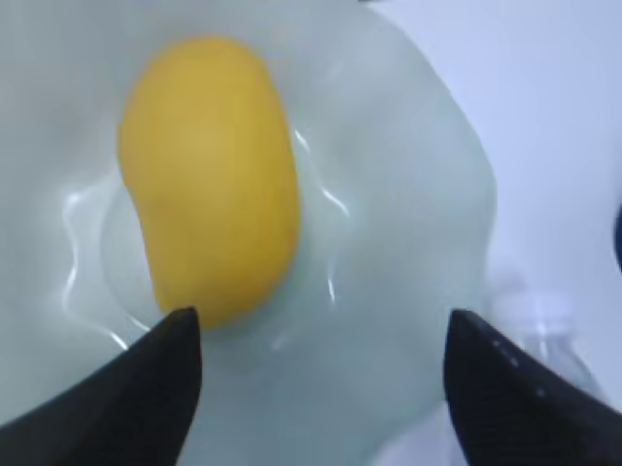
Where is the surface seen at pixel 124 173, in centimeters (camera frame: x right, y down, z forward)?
(-7.0, -1.6, 18.1)

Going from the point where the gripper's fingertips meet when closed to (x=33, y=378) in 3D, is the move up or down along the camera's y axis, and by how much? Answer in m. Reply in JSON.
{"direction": "down", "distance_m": 0.024}

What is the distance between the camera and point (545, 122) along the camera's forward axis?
25.6 centimetres

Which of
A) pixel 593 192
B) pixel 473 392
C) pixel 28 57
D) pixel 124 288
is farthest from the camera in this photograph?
pixel 593 192

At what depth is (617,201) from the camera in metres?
0.251

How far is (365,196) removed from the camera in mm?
228

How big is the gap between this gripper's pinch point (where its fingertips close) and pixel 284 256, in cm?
6.5

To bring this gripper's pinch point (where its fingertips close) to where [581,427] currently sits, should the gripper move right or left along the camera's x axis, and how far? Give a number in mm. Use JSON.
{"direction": "right", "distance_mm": 36}

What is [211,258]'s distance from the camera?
16.5cm

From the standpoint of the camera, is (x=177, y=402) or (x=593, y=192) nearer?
(x=177, y=402)

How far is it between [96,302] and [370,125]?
14.9 cm

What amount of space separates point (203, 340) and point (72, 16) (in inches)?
5.33

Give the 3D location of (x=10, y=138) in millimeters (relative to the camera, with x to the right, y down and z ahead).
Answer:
(-106, -27, 171)

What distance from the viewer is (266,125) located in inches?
7.02

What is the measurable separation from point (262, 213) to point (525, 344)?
0.477 ft

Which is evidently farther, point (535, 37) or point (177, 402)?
point (535, 37)

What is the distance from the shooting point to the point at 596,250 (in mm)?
244

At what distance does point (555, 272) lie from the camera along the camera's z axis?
238 millimetres

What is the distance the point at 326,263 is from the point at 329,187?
3.5cm

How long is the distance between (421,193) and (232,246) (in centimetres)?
11.0

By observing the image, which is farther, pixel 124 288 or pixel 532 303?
pixel 532 303

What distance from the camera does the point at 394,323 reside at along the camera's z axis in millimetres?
220

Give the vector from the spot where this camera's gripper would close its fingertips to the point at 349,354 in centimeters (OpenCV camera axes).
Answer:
(1.4, 2.7, 9.3)

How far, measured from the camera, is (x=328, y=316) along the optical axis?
0.213 metres

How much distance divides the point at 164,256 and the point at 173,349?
0.076 meters

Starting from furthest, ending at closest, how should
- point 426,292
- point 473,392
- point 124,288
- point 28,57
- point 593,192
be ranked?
point 593,192 → point 426,292 → point 124,288 → point 28,57 → point 473,392

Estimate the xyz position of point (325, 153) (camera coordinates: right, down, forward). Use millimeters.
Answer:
(7, -29, 225)
